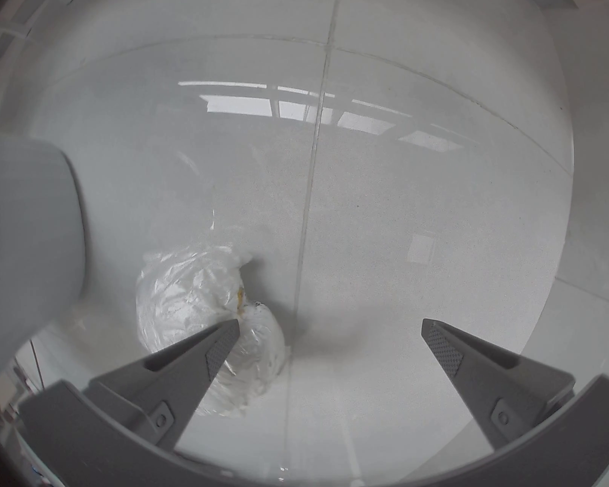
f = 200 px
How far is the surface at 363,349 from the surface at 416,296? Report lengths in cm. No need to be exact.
7 cm
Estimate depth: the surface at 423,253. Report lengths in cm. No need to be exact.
15 cm
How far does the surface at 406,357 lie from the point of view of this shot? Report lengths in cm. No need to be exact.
18 cm
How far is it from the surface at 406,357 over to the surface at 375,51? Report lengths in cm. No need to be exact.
29 cm
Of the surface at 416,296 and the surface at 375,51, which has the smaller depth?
the surface at 375,51
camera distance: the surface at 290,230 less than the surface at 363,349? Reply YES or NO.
YES
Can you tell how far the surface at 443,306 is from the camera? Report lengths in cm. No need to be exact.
17 cm
